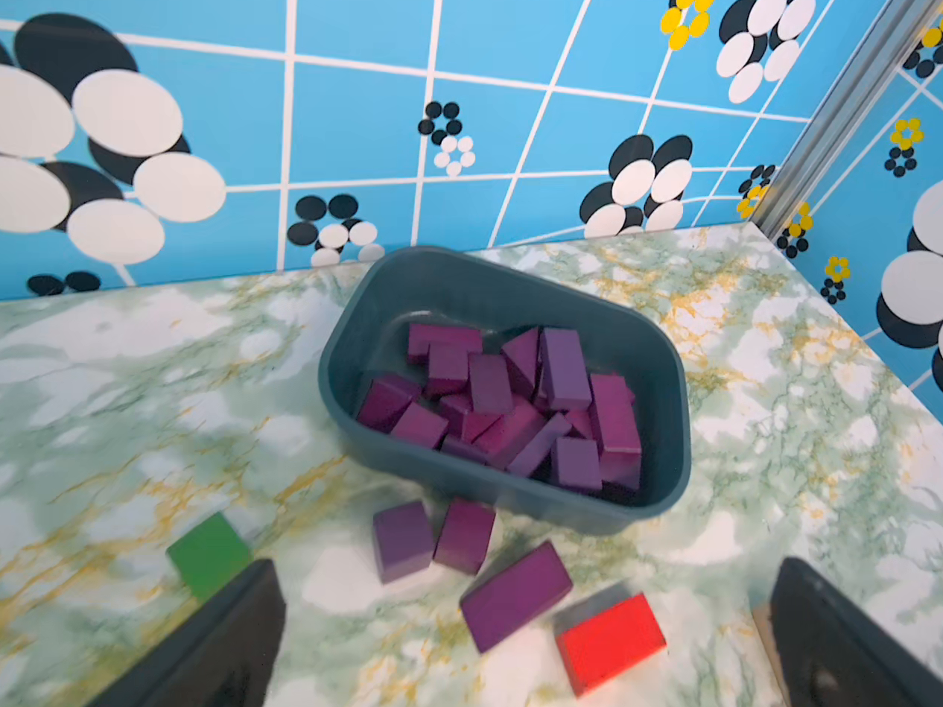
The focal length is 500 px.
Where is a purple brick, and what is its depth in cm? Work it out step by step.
Pixel: (529, 587)
Edge pixels: (468, 628), (563, 565)
Size in the image = sqrt((563 - 468)^2 + (628 - 565)^2) = 114 px
True size ≈ 6.5 cm
Distance from the camera = focal length * true size / size in the image = 500 * 6.5 / 114 = 28.5 cm
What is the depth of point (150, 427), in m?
0.319
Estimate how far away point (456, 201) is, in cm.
47.8
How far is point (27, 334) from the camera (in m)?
0.337
